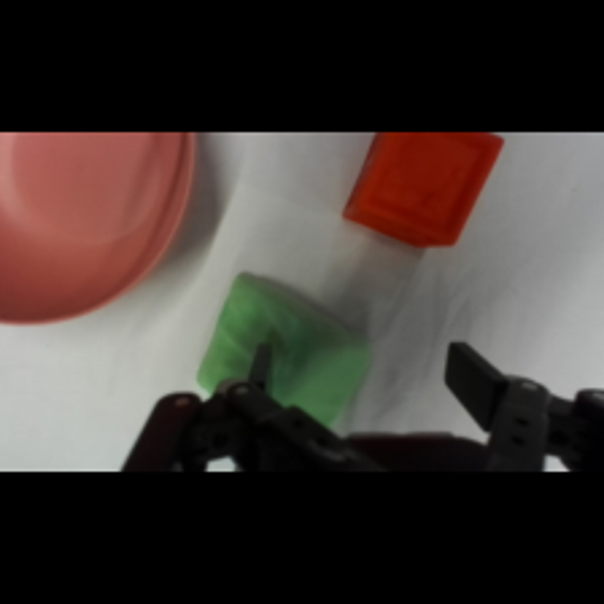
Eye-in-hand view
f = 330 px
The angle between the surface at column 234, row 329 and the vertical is 58 degrees.
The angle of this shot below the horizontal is 82 degrees.
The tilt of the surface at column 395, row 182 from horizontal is 1 degree.
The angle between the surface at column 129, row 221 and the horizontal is 2 degrees.
